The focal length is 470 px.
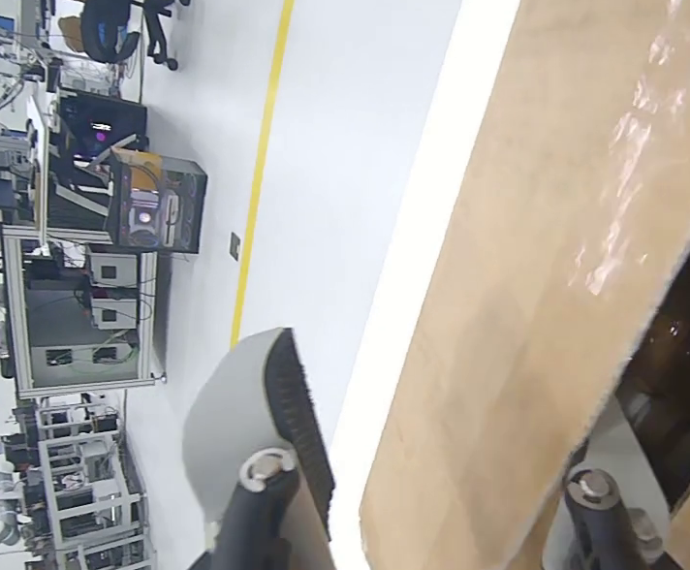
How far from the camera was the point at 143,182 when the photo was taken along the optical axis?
8.842 feet

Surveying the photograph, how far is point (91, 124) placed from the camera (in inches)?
145.02

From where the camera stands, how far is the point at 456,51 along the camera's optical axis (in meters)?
0.411

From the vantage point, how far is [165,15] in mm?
3341

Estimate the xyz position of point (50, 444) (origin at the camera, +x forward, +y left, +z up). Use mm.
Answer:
(4565, 2736, -1478)

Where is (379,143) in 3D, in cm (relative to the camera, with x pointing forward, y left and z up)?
(155.3, -11.2, 43.8)

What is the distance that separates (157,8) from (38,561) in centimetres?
435.6

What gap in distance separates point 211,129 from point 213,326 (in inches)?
40.47

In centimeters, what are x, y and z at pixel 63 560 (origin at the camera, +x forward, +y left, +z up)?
(394.1, 241.5, -231.1)

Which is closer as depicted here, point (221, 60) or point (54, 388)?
point (221, 60)

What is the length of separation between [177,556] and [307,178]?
10.339 feet

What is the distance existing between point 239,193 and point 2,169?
4.969ft

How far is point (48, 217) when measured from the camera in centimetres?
288.3

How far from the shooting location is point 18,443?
468.2 cm

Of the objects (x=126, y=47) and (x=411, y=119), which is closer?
(x=411, y=119)

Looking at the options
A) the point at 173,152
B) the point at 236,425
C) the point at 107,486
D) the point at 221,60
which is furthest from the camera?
the point at 107,486

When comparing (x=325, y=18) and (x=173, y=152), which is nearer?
(x=325, y=18)

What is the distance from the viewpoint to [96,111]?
369.4 cm

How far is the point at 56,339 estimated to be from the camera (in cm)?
325.7

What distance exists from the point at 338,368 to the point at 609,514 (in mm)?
1638

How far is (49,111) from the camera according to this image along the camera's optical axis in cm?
306.8

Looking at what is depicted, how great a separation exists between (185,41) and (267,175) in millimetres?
1420

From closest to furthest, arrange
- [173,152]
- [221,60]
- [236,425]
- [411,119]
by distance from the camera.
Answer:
[236,425], [411,119], [221,60], [173,152]
